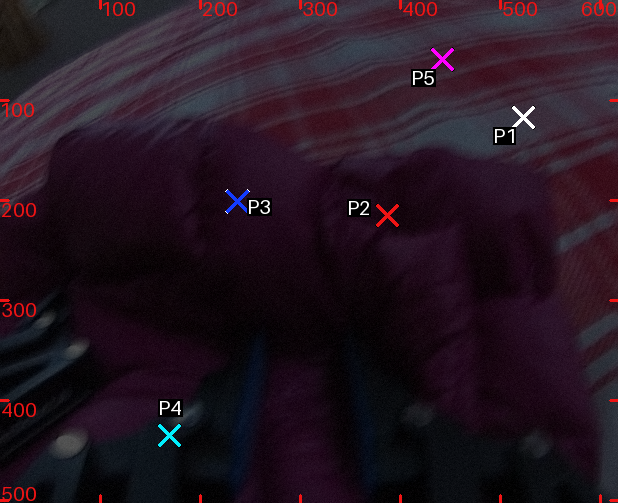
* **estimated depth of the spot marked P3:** 0.108 m
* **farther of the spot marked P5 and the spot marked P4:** the spot marked P5
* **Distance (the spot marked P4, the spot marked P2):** 0.082 m
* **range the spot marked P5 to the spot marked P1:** 0.104 m
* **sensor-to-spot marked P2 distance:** 0.112 m
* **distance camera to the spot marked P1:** 0.207 m
